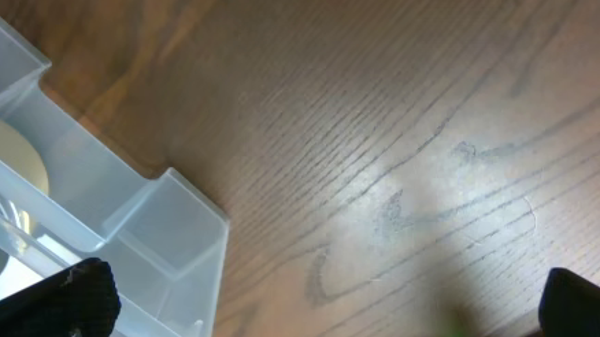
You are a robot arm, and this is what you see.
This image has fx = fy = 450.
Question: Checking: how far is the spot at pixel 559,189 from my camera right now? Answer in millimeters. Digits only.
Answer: 311

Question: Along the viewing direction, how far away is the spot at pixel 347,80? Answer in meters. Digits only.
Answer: 0.284

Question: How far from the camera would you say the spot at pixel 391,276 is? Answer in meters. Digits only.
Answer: 0.361

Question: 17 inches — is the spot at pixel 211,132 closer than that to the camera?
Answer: Yes.

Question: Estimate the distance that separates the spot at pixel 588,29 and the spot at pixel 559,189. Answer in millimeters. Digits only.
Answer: 115

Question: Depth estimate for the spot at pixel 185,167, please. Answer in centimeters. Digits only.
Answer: 32.6

